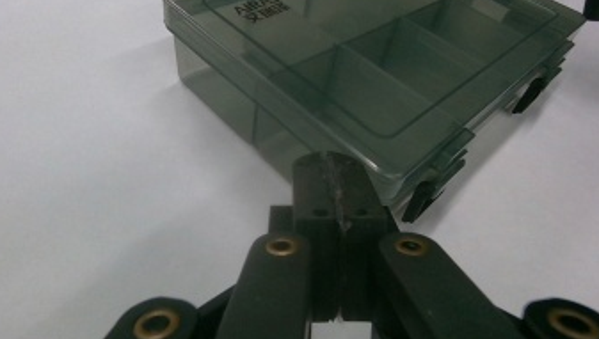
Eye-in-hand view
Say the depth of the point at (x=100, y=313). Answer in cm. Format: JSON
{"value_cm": 12.5}
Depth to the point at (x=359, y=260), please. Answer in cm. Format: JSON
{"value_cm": 7.8}
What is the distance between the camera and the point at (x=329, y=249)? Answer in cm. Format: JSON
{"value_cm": 7.8}
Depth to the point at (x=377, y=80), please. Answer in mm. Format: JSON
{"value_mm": 159}
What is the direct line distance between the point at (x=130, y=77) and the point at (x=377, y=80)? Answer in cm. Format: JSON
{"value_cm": 12.8}
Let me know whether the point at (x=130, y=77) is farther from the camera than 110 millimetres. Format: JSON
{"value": true}
